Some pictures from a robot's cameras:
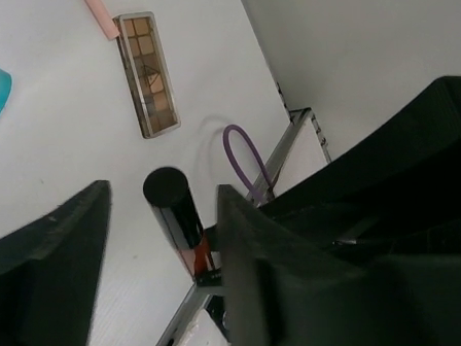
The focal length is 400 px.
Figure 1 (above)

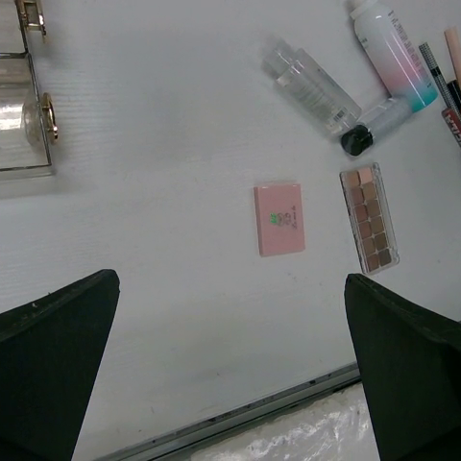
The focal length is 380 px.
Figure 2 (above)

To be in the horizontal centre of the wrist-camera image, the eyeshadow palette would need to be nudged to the left.
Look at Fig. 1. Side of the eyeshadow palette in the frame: left.
